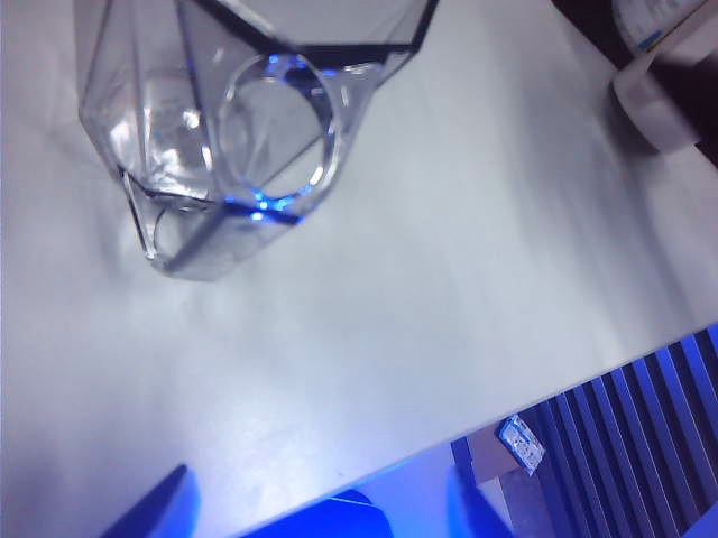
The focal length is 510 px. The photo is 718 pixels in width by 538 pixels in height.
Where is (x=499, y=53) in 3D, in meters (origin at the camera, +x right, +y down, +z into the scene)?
(0.080, -0.132, 0.311)

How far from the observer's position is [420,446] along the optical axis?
8.04 inches

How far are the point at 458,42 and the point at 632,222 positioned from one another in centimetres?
16.0

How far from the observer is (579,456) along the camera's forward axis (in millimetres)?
1063

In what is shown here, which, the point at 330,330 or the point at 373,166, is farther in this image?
the point at 373,166

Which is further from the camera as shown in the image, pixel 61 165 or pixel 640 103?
pixel 640 103

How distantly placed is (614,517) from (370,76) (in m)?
1.13

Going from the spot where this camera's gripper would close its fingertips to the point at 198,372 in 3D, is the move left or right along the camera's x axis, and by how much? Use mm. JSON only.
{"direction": "left", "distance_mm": 48}

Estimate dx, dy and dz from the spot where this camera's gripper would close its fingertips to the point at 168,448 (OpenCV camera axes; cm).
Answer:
(-5.3, 1.8, 6.5)

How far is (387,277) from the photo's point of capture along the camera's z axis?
221mm

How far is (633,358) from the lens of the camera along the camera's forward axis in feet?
0.95

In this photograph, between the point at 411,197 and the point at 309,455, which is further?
the point at 411,197

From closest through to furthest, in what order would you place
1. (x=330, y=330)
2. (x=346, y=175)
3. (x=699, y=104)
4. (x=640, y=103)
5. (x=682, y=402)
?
(x=330, y=330), (x=346, y=175), (x=699, y=104), (x=640, y=103), (x=682, y=402)

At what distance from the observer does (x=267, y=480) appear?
17.2cm

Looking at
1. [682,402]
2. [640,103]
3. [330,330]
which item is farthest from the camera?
[682,402]

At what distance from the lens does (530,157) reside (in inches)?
11.66

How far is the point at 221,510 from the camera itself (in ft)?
0.53

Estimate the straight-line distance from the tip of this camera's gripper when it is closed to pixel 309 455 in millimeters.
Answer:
91

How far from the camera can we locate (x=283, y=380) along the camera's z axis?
18.4 centimetres

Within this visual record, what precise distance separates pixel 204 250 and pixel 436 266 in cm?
13.5

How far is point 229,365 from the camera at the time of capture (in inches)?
6.94

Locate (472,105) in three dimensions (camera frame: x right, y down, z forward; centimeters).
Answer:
(5.8, -9.2, 28.4)

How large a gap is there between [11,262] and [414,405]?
0.489 ft

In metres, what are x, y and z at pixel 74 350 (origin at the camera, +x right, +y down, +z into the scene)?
(-0.089, 0.024, 0.155)

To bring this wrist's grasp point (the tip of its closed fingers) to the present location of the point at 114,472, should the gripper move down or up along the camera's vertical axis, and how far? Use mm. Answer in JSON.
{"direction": "down", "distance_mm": 22}

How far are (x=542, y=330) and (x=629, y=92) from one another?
18.1 cm

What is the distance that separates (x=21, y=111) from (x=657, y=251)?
1.146 ft
